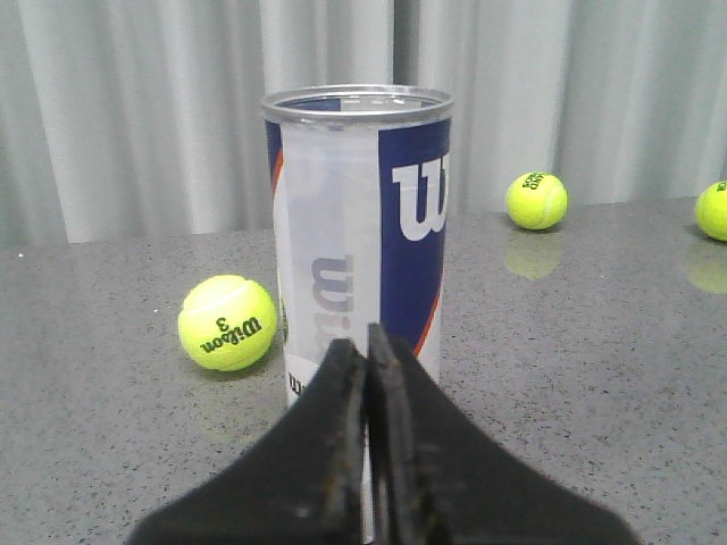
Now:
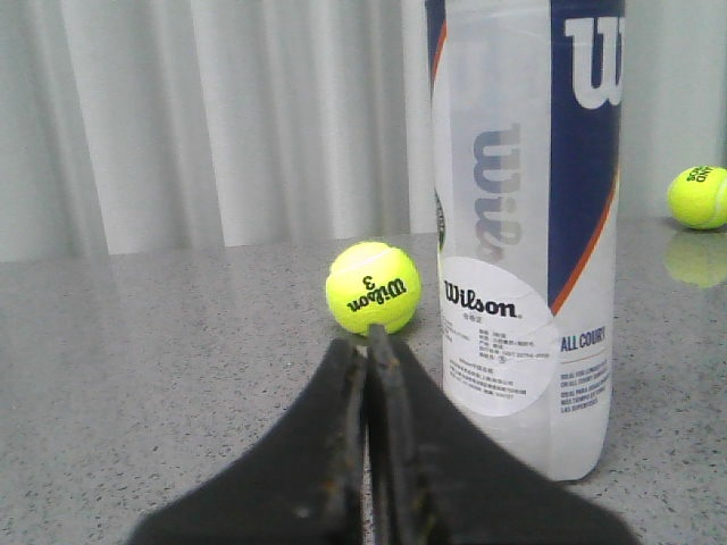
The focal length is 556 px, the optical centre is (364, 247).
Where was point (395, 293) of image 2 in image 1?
[250, 332]
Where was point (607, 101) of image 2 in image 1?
[431, 231]
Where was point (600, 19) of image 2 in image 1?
[424, 165]
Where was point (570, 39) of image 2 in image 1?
[397, 184]
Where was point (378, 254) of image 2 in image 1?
[234, 292]
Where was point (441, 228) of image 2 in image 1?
[284, 326]
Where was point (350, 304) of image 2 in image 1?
[203, 346]
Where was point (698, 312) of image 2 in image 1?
[520, 330]
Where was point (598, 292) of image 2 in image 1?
hidden
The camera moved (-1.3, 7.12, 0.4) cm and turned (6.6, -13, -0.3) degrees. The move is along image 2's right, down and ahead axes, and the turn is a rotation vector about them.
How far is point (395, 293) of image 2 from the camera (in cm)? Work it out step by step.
Match in image 1: (250, 332)
Lens distortion: small
Without the rotation = (250, 332) rotated by (-6.6, 13, 0.3) degrees = (376, 397)
Disparity in y = 397 - 293 = 104 px
Pixels from centre = 397 - 247 = 150 px
Depth = (focal length * move down - pixels from centre * move ahead) / disparity = (556 * 7.12 - 150 * 0.4) / 104 = (3958.72 - 60) / 104 = 3898.72 / 104 = 37.5 cm
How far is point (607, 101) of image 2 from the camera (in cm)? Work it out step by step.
Match in image 1: (431, 231)
Lens distortion: small
Without the rotation = (431, 231) rotated by (-6.6, 13, 0.3) degrees = (565, 297)
Disparity in y = 297 - 101 = 196 px
Pixels from centre = 297 - 247 = 50 px
Depth = (focal length * move down - pixels from centre * move ahead) / disparity = (556 * 7.12 - 50 * 0.4) / 196 = (3958.72 - 20) / 196 = 3938.72 / 196 = 20.1 cm
